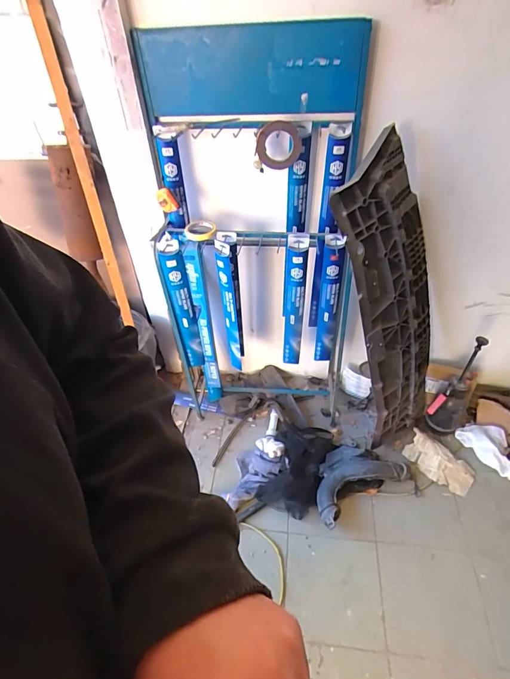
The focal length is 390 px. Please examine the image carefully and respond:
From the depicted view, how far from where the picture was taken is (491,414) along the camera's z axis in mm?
1590

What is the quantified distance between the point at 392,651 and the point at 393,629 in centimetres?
5.4

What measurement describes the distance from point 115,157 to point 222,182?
326 millimetres

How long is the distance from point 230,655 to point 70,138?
1362 millimetres

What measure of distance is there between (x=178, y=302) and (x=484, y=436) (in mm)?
1282

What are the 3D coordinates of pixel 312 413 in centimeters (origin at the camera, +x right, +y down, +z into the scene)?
(25.0, 32.3, 167.4)

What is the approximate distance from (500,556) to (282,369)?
104.3cm

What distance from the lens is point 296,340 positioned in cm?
140.4

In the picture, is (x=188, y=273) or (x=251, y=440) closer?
(x=188, y=273)

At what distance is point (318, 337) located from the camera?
1414 millimetres

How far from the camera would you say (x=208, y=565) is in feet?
0.818

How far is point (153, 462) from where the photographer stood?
28.3 centimetres

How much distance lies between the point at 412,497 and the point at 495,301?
2.564 feet

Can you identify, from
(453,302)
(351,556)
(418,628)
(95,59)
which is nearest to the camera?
(95,59)

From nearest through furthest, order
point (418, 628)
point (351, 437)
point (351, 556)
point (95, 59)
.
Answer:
point (95, 59) → point (418, 628) → point (351, 556) → point (351, 437)

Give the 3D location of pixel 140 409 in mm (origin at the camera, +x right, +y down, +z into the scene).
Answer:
(-92, 56, 309)

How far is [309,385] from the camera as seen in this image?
181.3 centimetres

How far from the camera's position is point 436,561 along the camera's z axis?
1281 mm

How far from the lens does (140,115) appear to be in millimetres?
1025

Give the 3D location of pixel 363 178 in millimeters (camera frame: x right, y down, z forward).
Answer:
(287, -427, 1022)

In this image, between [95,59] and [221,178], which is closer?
[95,59]

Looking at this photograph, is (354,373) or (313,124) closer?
(313,124)

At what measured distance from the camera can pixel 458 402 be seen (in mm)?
1461
